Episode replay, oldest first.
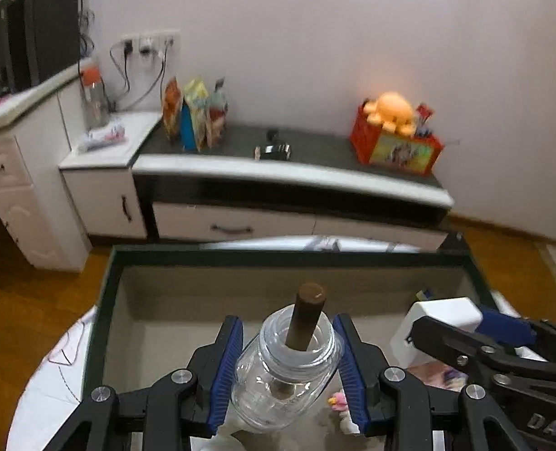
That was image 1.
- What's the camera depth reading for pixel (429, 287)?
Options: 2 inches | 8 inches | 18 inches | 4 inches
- 8 inches
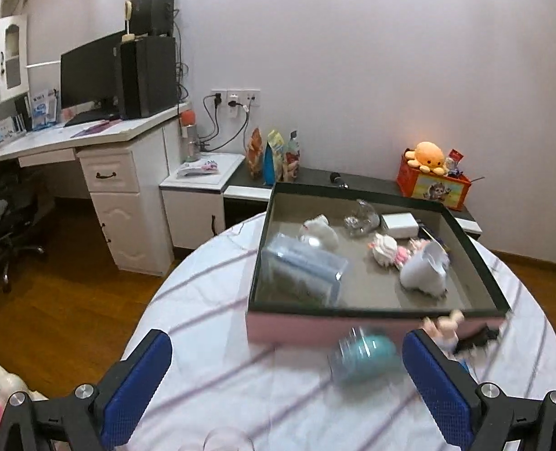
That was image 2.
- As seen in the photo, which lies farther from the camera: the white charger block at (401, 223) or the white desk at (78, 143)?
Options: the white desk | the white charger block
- the white desk
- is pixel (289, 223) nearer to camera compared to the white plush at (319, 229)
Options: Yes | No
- No
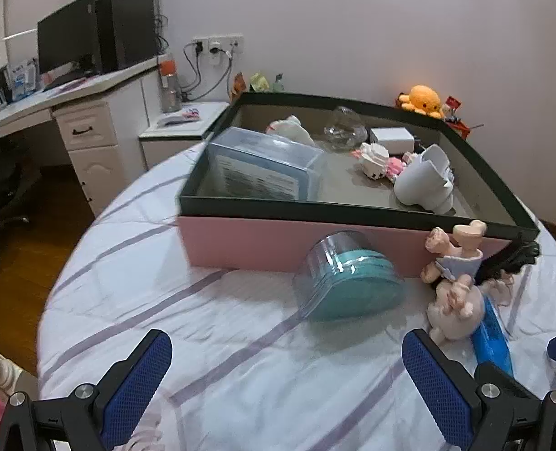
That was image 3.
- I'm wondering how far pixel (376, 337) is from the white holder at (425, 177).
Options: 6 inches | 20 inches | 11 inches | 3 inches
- 6 inches
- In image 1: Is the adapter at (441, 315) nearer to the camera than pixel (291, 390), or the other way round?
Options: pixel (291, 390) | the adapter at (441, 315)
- pixel (291, 390)
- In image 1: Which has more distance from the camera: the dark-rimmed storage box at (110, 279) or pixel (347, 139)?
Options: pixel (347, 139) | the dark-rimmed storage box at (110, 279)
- pixel (347, 139)
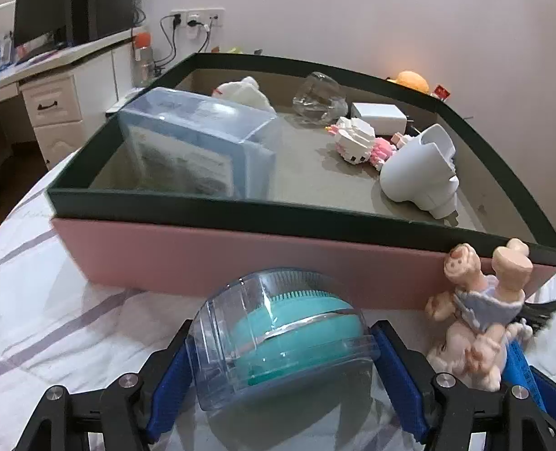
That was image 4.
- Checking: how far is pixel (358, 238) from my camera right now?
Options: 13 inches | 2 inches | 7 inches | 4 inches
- 4 inches
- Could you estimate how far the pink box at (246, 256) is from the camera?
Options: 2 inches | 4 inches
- 4 inches
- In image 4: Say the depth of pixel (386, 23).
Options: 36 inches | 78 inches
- 36 inches
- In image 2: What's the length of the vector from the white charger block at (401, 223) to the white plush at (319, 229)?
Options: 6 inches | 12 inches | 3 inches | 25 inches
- 6 inches
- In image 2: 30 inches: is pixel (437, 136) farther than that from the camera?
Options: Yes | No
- Yes
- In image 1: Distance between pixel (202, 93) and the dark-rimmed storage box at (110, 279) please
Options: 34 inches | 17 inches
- 34 inches
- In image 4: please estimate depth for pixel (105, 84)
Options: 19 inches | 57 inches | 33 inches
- 33 inches
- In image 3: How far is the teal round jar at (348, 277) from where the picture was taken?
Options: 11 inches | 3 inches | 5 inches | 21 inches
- 5 inches
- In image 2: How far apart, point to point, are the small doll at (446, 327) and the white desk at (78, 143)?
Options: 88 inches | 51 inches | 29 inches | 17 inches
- 51 inches
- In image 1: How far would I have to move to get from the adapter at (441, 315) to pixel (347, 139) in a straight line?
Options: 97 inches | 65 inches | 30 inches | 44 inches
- 44 inches
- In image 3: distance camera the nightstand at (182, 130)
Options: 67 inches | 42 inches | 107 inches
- 42 inches
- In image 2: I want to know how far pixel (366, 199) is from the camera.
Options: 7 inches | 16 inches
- 16 inches
